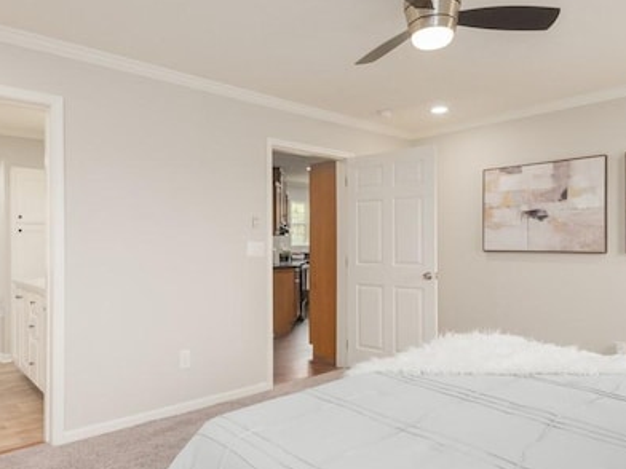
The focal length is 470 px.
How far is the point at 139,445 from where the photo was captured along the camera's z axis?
111 inches

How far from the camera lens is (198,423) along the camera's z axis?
3.16 metres

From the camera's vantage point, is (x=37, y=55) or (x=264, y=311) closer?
(x=37, y=55)

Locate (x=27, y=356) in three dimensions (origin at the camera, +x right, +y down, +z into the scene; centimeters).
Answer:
(-245, 105, 410)

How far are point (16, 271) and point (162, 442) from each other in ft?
10.1

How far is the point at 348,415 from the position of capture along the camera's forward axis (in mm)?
1606

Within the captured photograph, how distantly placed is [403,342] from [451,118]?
2138 mm

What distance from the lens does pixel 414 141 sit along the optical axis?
511 cm

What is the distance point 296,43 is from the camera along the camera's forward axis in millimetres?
2811

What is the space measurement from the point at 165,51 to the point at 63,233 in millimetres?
1274

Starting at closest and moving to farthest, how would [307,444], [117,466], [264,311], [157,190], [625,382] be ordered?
[307,444], [625,382], [117,466], [157,190], [264,311]

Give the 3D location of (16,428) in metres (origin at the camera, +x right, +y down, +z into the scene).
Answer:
(-1.97, 1.29, 3.18)

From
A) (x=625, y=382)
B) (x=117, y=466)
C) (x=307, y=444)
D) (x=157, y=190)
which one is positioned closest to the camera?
(x=307, y=444)

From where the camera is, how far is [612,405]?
1.67 meters

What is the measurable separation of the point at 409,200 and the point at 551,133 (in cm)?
132

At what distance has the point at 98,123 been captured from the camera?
3.01 meters

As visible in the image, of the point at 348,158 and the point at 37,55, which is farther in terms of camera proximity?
the point at 348,158

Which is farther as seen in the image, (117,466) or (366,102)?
(366,102)

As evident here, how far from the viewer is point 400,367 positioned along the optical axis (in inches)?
84.5

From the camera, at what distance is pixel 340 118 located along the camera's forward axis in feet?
14.5

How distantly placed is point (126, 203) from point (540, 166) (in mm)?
3290

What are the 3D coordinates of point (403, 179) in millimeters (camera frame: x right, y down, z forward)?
(770, -471, 4030)

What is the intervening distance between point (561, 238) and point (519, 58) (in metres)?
1.59
